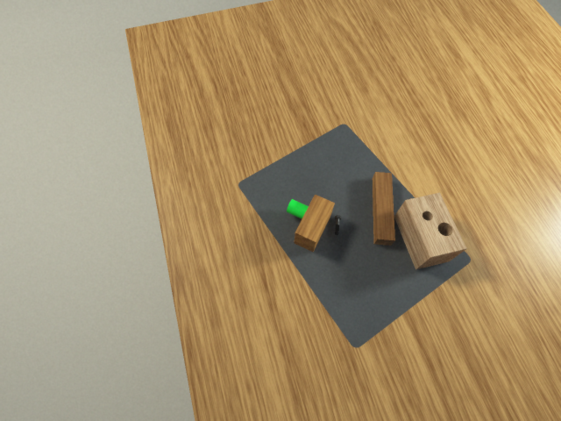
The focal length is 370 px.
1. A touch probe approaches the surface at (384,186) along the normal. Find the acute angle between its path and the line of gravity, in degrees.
0
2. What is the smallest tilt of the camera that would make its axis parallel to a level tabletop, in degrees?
65
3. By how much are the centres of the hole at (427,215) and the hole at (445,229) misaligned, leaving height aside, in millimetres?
29
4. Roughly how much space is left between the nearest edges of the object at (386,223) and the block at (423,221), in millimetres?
7
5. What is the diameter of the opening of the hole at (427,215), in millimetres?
15
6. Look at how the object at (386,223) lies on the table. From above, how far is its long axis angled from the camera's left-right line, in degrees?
85
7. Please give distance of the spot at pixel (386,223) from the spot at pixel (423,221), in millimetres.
57
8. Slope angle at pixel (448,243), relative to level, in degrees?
0
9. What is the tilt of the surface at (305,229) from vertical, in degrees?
90
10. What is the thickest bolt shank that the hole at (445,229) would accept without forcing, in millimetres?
20
